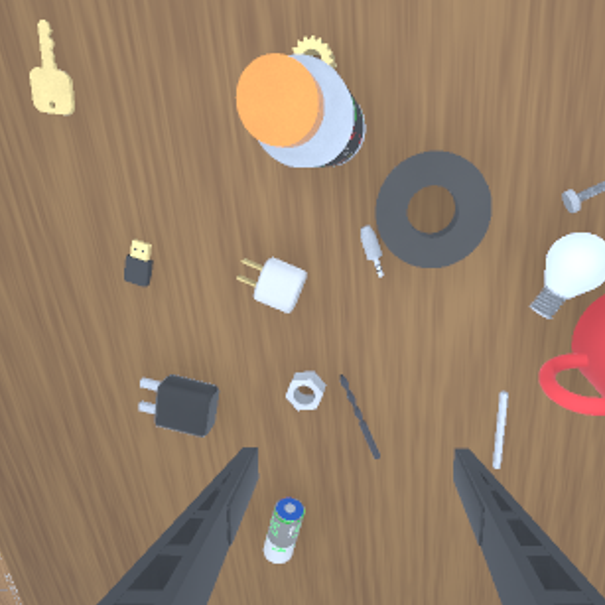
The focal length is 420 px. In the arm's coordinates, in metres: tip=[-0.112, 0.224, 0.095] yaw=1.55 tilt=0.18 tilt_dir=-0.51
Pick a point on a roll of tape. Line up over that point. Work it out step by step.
Roll of tape: at (468, 209)
Spot straight below the gripper: (377, 302)
Gap right in the picture ~ 0.056 m
Gap up in the picture ~ 0.068 m
Picture right, in the arm's axes = (cos(yaw), sin(yaw)) = (cos(1.55), sin(1.55)) = (0.021, 1.000)
Picture up, in the arm's axes = (-sin(yaw), cos(yaw)) = (-1.000, 0.021)
Move = gap right * picture right + gap up * picture up = 0.056 * (0.021, 1.000) + 0.068 * (-1.000, 0.021) = (-0.067, 0.057) m
New position = tip + move = (-0.112, 0.224) + (-0.067, 0.057) = (-0.179, 0.281) m
Length of the move = sqrt((-0.067)**2 + 0.057**2) = 0.088 m
Lined up before moving (within 0.02 m)? 0.088 >= 0.02, so no
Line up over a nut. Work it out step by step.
Nut: at (300, 397)
Spot straight below the gripper: (377, 302)
Gap right in the picture ~ -0.058 m
Gap up in the picture ~ -0.078 m
Picture right, in the arm's axes = (cos(yaw), sin(yaw)) = (cos(1.55), sin(1.55)) = (0.021, 1.000)
Picture up, in the arm's axes = (-sin(yaw), cos(yaw)) = (-1.000, 0.021)
Move = gap right * picture right + gap up * picture up = -0.058 * (0.021, 1.000) + (-0.078) * (-1.000, 0.021) = (0.077, -0.060) m
New position = tip + move = (-0.112, 0.224) + (0.077, -0.060) = (-0.035, 0.164) m
Length of the move = sqrt(0.077**2 + (-0.060)**2) = 0.098 m
Lined up before moving (within 0.02 m)? 0.098 >= 0.02, so no
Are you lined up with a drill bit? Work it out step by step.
Drill bit: at (361, 420)
Spot straight below the gripper: (377, 302)
Gap right in the picture ~ -0.010 m
Gap up in the picture ~ -0.096 m
Picture right, in the arm's axes = (cos(yaw), sin(yaw)) = (cos(1.55), sin(1.55)) = (0.021, 1.000)
Picture up, in the arm's axes = (-sin(yaw), cos(yaw)) = (-1.000, 0.021)
Move = gap right * picture right + gap up * picture up = -0.010 * (0.021, 1.000) + (-0.096) * (-1.000, 0.021) = (0.096, -0.012) m
New position = tip + move = (-0.112, 0.224) + (0.096, -0.012) = (-0.016, 0.212) m
Length of the move = sqrt(0.096**2 + (-0.012)**2) = 0.097 m
Lined up (within 0.02 m)? 0.097 >= 0.02, so no
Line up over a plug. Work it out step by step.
Plug: at (371, 247)
Spot straight below the gripper: (377, 302)
Gap right in the picture ~ -0.004 m
Gap up in the picture ~ 0.042 m
Picture right, in the arm's axes = (cos(yaw), sin(yaw)) = (cos(1.55), sin(1.55)) = (0.021, 1.000)
Picture up, in the arm's axes = (-sin(yaw), cos(yaw)) = (-1.000, 0.021)
Move = gap right * picture right + gap up * picture up = -0.004 * (0.021, 1.000) + 0.042 * (-1.000, 0.021) = (-0.042, -0.003) m
New position = tip + move = (-0.112, 0.224) + (-0.042, -0.003) = (-0.154, 0.221) m
Length of the move = sqrt((-0.042)**2 + (-0.003)**2) = 0.042 m
Lined up before moving (within 0.02 m)? 0.042 >= 0.02, so no
